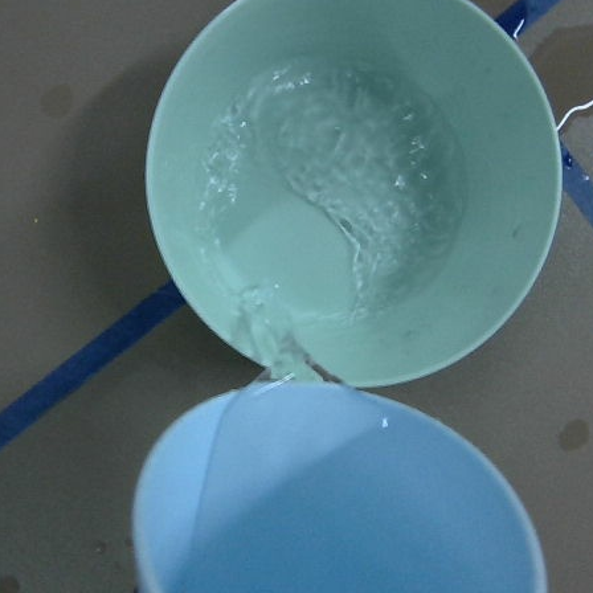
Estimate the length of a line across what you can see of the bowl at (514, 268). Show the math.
Physical size ~ 12.0 cm
Edge pixels: (146, 176), (560, 176)
Size in the image = 560 - 146 = 414 px
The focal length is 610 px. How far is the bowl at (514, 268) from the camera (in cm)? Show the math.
Distance from the camera = focal length * physical size / size in the image = 610 * 12.0 / 414 = 17.7 cm
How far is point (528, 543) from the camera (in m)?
0.163
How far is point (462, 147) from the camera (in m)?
0.204
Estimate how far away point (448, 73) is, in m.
0.195
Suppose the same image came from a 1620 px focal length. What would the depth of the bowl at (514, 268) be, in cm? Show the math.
Distance from the camera = focal length * physical size / size in the image = 1620 * 12.0 / 414 = 47.0 cm
